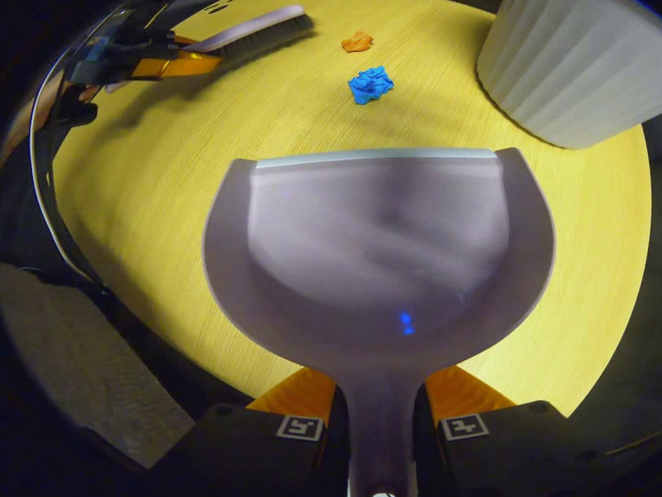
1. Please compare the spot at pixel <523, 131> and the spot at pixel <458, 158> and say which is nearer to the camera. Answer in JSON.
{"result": "spot at pixel <458, 158>"}
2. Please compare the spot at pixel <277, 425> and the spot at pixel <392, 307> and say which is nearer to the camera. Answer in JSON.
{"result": "spot at pixel <277, 425>"}
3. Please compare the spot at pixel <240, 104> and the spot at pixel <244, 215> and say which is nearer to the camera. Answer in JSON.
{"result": "spot at pixel <244, 215>"}
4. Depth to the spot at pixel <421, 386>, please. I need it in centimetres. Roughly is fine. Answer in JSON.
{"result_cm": 10}
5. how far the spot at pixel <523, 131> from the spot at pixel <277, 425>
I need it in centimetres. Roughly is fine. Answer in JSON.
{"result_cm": 32}
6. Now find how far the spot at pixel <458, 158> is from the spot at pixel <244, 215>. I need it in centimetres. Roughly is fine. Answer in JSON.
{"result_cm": 16}
